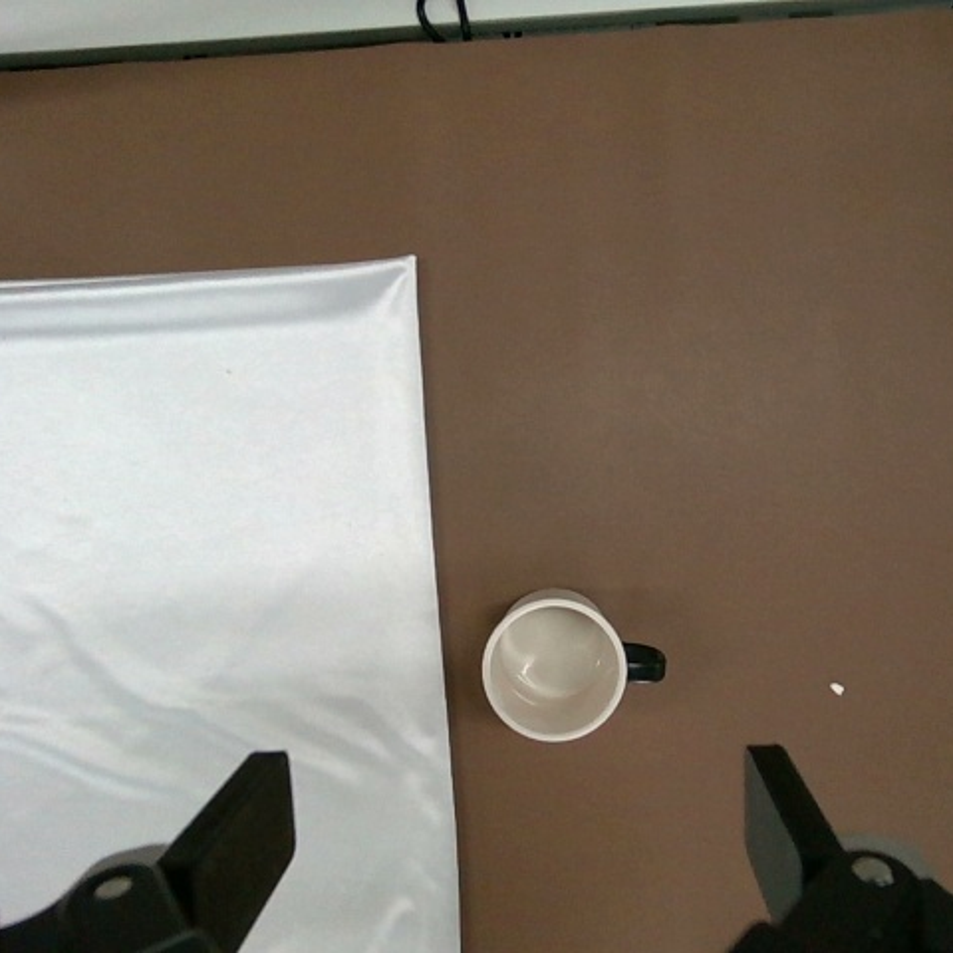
end effector tip to the cup seen at (558, 666) distance: 43.6 cm
